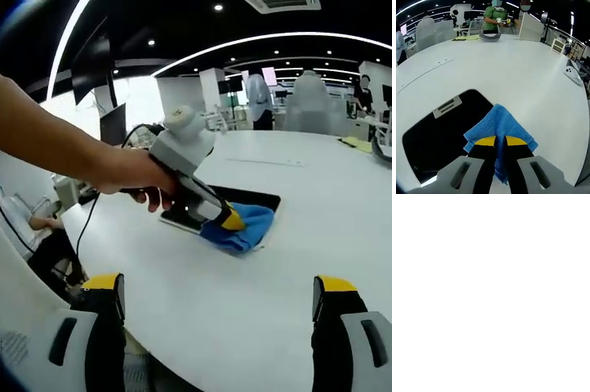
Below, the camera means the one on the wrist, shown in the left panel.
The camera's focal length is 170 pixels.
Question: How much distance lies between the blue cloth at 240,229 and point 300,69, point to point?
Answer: ~279.6 inches

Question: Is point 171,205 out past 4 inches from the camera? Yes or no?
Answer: yes

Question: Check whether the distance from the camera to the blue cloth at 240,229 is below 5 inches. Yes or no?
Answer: no

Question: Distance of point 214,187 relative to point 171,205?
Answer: ~8.8 inches

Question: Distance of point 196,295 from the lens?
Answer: ~7.7 inches

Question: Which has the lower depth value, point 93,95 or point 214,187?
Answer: point 214,187

